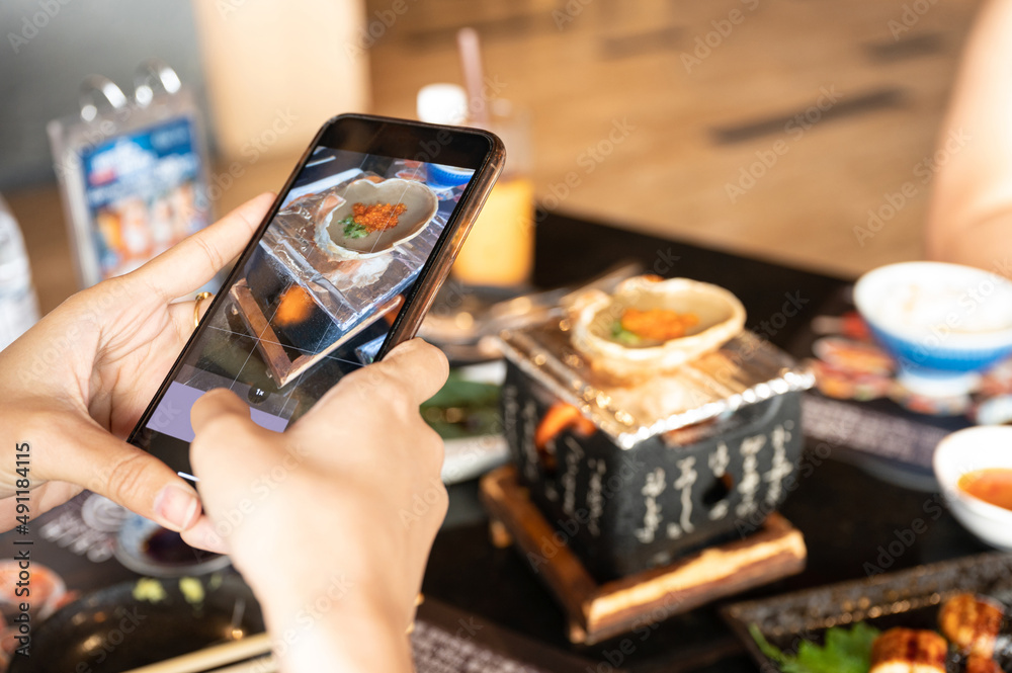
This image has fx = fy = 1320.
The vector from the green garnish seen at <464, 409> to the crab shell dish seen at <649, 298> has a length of 0.142 meters.
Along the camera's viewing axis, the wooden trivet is 0.616 meters out.
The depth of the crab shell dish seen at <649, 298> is 0.670 meters.
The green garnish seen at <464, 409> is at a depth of 0.754 meters.
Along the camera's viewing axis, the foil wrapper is 0.610 meters out.
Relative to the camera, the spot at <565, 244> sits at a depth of 0.992 meters.
